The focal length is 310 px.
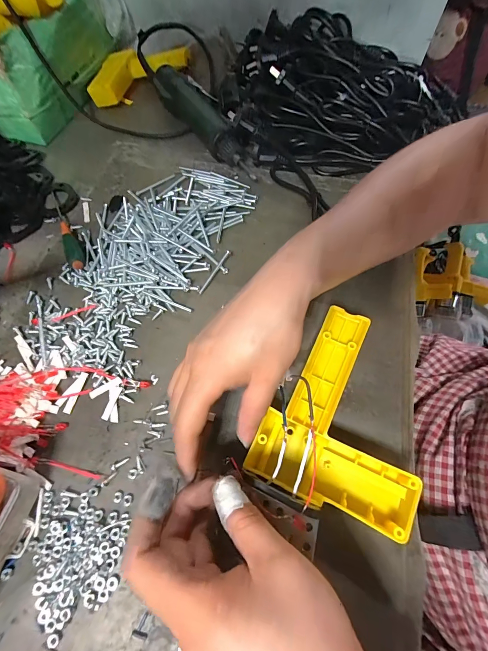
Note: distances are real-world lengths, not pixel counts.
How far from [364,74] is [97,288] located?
1.404ft

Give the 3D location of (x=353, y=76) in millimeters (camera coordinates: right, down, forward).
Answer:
(142, -324, 396)

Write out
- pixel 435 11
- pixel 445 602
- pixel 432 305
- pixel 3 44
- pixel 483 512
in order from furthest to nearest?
pixel 432 305
pixel 435 11
pixel 3 44
pixel 445 602
pixel 483 512

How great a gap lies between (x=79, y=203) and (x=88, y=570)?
0.382m

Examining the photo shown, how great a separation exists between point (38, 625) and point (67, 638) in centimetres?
2.1

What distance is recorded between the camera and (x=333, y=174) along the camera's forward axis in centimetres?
39.2

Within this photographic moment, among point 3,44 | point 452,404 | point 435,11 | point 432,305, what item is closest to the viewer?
point 452,404

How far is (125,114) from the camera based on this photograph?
0.491 meters

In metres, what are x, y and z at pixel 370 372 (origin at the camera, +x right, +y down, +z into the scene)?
(0.113, 0.042, 0.273)

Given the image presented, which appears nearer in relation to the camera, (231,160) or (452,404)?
(452,404)

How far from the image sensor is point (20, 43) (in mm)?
375

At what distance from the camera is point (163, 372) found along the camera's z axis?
0.279 m

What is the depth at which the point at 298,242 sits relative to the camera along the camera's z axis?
20.0 cm

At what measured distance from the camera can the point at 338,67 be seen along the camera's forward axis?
39.6 cm

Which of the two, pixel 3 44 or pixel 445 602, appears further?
pixel 3 44

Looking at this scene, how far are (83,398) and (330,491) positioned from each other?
0.724ft

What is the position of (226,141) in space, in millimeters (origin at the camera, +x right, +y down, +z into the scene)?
(-22, -236, 392)

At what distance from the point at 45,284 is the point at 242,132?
293 mm

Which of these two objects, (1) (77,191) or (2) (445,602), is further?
(1) (77,191)

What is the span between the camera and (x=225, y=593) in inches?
5.33

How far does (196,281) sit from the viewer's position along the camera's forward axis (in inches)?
12.86

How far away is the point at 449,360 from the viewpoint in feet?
1.189

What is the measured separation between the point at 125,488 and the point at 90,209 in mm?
323
